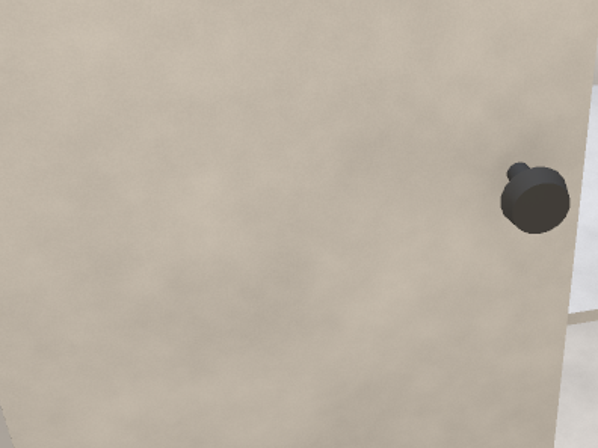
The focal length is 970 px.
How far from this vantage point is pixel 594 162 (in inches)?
22.78

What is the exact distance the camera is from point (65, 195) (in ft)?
1.229

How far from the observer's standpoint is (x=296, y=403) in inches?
17.79

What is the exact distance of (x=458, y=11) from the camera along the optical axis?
35.3cm

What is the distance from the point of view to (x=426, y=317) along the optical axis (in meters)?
0.434

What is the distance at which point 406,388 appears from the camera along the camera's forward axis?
457mm

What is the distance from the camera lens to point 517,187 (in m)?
0.372

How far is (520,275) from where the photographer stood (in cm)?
42.8
